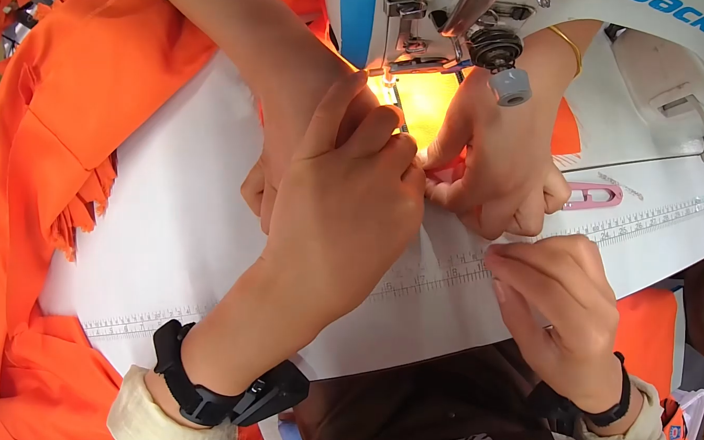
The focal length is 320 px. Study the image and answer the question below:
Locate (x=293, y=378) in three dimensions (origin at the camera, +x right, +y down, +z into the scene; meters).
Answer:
(-0.043, 0.109, 0.202)

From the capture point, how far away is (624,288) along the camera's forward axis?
0.719 feet

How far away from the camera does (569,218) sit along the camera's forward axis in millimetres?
228

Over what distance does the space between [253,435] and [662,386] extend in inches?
39.46

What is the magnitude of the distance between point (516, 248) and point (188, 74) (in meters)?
0.290

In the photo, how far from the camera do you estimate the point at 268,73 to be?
0.172 m

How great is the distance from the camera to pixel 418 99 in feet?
0.784

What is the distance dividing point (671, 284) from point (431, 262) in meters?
0.694

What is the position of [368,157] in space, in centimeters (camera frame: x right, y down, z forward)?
(0.8, -3.1, 15.7)

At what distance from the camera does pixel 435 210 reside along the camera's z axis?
23.9 centimetres

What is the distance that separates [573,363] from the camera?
0.464 ft

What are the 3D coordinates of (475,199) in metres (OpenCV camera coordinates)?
(0.075, -0.013, 0.185)

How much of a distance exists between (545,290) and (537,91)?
0.113 m

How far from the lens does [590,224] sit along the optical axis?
0.226 metres

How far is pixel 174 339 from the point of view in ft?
0.536

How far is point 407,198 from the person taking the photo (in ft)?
0.492

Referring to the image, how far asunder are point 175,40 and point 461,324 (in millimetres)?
351

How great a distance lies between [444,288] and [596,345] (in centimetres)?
12.4
